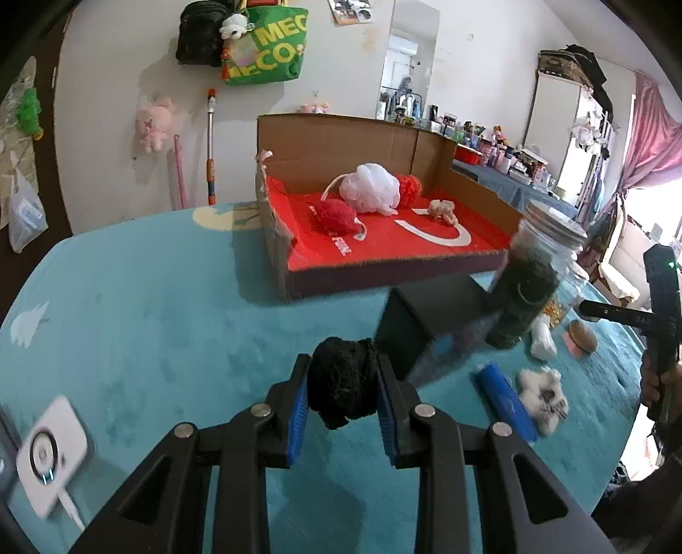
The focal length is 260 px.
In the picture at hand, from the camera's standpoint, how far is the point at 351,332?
20.4 cm

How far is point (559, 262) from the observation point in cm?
14.5

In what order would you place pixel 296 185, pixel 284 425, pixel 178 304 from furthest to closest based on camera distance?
pixel 296 185, pixel 178 304, pixel 284 425

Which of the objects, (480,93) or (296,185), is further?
(480,93)

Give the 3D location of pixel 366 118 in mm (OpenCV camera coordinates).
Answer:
(41, -292, 358)

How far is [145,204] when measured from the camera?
3.283 feet

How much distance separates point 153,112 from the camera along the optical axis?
0.690m

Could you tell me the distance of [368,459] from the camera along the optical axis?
5.08 inches

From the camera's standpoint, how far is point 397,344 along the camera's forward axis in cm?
14.7

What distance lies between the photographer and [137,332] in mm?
168

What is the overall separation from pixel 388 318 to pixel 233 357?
0.110 m

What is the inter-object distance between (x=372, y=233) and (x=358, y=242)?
3.3 cm

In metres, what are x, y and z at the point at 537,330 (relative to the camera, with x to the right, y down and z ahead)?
(0.196, 0.035, 0.207)

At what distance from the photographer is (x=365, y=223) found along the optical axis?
1.132 feet

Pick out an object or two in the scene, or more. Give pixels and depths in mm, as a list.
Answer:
- white fluffy toy (544, 394): 156 mm
- red floor (384, 246): 304 mm
- black fuzzy pom-pom (343, 379): 100 mm
- dark printed cube box (439, 315): 132 mm
- blue packet (505, 403): 147 mm
- small beige plush (443, 210): 385 mm

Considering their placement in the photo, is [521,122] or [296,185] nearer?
[296,185]

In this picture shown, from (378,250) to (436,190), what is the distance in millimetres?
294

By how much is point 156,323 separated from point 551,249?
31.8cm
